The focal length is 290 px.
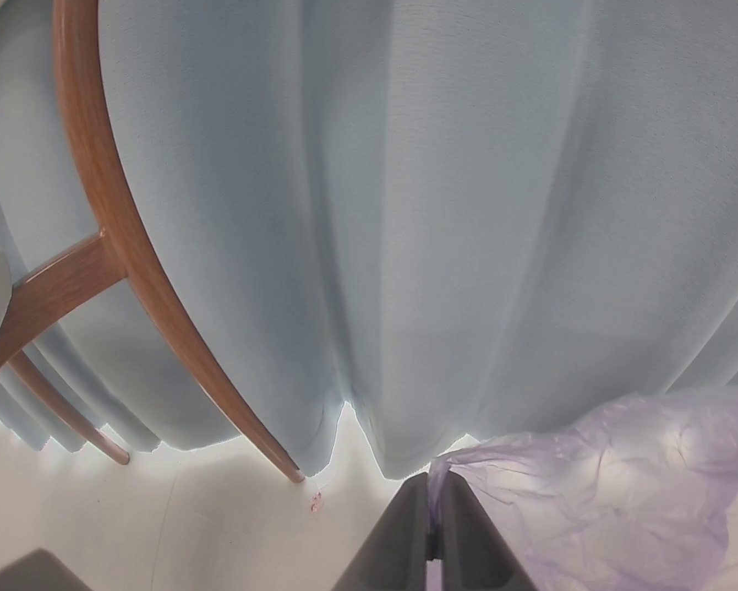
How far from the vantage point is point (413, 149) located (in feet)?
0.382

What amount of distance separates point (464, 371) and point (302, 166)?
23.8 cm

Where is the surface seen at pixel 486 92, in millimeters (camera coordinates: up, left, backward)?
(91, -47, -105)

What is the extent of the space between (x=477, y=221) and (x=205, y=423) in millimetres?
434

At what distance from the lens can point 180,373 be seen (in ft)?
1.034

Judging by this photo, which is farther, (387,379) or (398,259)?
(387,379)

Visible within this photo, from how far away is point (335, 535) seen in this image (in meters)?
0.311

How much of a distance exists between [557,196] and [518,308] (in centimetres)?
11.0

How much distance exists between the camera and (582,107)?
13.7 centimetres

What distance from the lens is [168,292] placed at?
172 millimetres

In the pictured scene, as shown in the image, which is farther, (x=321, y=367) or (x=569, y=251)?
(x=321, y=367)

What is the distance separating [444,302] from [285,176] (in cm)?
17.1

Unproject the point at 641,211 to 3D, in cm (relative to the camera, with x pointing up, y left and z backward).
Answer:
(6.1, -17.1, -13.0)

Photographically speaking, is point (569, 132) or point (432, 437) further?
point (432, 437)

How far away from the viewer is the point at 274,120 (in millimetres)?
206

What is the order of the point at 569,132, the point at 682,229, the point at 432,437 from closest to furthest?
the point at 682,229 < the point at 569,132 < the point at 432,437

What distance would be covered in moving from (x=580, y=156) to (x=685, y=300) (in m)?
0.124

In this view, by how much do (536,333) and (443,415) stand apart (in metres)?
0.133

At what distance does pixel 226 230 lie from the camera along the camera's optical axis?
183mm

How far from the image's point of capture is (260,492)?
361mm

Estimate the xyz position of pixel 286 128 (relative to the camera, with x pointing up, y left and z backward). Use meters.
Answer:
(0.135, 0.070, -0.218)

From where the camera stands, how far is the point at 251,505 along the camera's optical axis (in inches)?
13.58

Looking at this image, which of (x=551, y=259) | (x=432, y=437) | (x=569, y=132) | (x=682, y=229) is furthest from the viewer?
(x=432, y=437)
